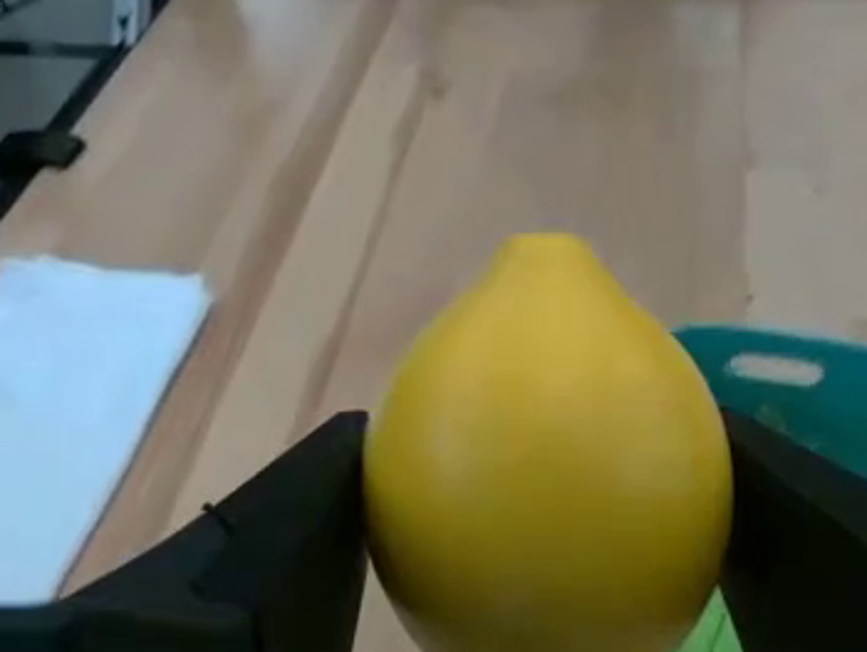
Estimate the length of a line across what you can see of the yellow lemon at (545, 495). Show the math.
Actual size ≈ 4.1 cm
Opposite edges: (407, 357), (685, 636)
Apparent size = √((685 - 407)² + (636 - 357)²) = 394 px
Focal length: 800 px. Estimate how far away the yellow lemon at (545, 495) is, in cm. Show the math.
Distance = focal length × actual size / apparent size = 800 × 4.1 / 394 = 8.3 cm
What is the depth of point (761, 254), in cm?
39.4
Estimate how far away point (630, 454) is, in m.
0.08
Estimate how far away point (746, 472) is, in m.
0.09
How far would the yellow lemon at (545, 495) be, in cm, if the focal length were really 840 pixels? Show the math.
Distance = focal length × actual size / apparent size = 840 × 4.1 / 394 = 8.7 cm
